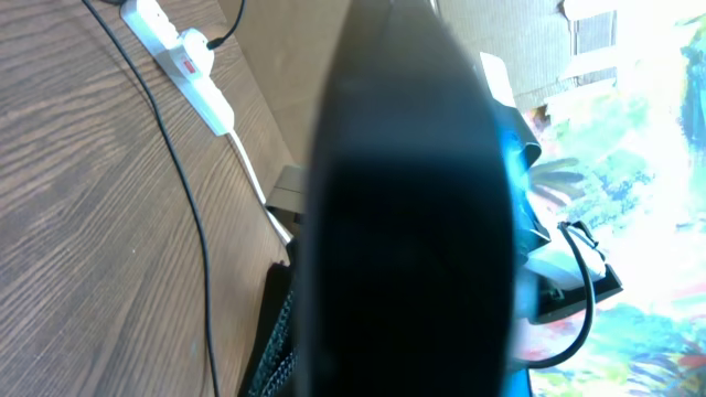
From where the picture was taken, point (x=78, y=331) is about 25.9 centimeters away.
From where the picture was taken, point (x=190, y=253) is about 41.2 centimeters away.
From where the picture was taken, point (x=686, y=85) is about 91.1 centimeters away.
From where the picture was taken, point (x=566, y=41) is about 84.8 centimeters away.
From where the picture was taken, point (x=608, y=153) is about 101.7 centimeters away.
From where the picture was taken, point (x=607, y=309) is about 138.7 centimeters away.
